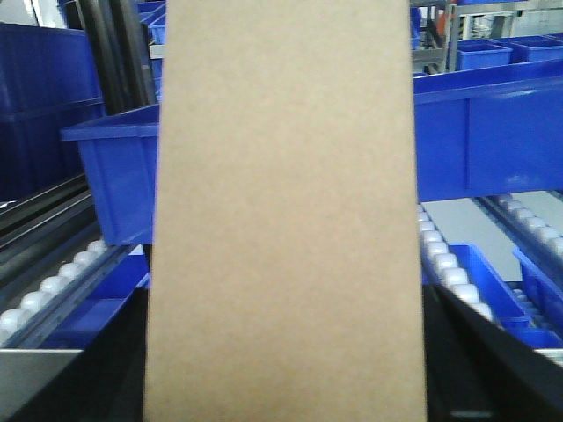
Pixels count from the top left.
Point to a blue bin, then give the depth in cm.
x=493, y=132, 60.3 cm
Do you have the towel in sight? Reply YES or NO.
NO
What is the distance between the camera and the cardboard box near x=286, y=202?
7.9 cm
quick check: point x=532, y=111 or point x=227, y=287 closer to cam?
point x=227, y=287
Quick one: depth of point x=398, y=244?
7.7 cm
